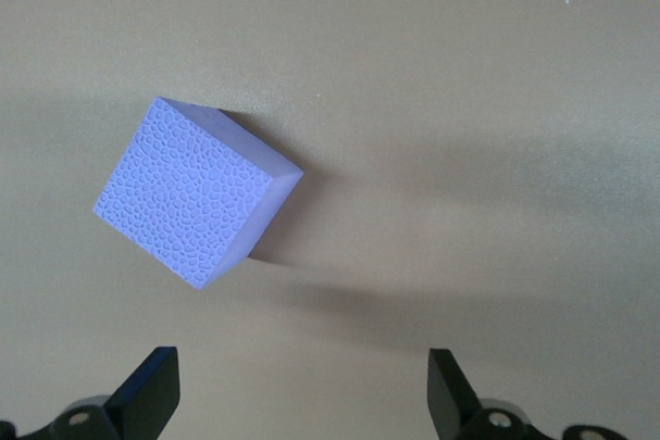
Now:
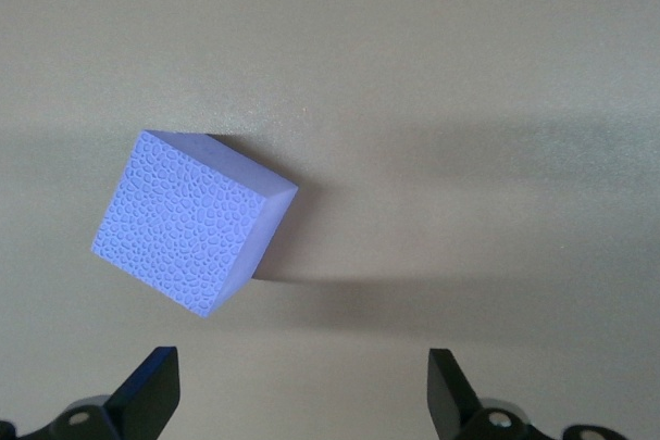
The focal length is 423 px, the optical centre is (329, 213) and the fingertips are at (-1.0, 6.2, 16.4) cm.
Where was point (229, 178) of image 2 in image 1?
[238, 154]
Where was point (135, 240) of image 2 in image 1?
[138, 206]
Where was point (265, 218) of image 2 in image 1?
[269, 198]
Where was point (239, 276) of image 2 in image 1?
[237, 252]
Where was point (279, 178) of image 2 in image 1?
[286, 161]
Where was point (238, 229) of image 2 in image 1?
[242, 206]
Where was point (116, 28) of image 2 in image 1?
out of view
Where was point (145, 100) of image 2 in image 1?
[160, 68]
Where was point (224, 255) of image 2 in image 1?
[225, 230]
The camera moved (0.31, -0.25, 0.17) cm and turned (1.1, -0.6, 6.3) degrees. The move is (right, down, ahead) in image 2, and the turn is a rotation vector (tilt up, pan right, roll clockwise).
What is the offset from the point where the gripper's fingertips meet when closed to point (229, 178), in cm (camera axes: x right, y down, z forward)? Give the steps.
Same point in image 1: (238, 154)
Lens distortion: small
Corrected for the turn = (238, 154) rotated by (-1.1, 0.6, -6.3) degrees = (237, 172)
Parallax in x = 237 − 229 = 8 px, too small to triangulate
Estimated depth ≈ 16.7 cm
Right of the camera = (x − centre x) × depth / focal length = (229 − 329) × 16.7 / 423 = -3.9 cm
Down from the camera = (y − centre y) × depth / focal length = (178 − 213) × 16.7 / 423 = -1.4 cm
Offset = (right, down, depth) − fingertips = (-3.9, -1.4, 16.7) − (-1.0, 6.2, 16.4) = (-2.9, -7.6, 0.3) cm
Between the fingers? no
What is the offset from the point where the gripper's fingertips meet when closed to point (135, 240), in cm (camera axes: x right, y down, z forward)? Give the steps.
Same point in image 1: (138, 206)
Lens distortion: small
Corrected for the turn = (138, 206) rotated by (-1.1, 0.6, -6.3) degrees = (144, 235)
Parallax in x = 144 − 135 = 9 px, too small to triangulate
Estimated depth ≈ 17.7 cm
Right of the camera = (x − centre x) × depth / focal length = (135 − 329) × 17.7 / 423 = -8.1 cm
Down from the camera = (y − centre y) × depth / focal length = (240 − 213) × 17.7 / 423 = 1.1 cm
Offset = (right, down, depth) − fingertips = (-8.1, 1.1, 17.7) − (-1.0, 6.2, 16.4) = (-7.1, -5.1, 1.3) cm
Between the fingers? no
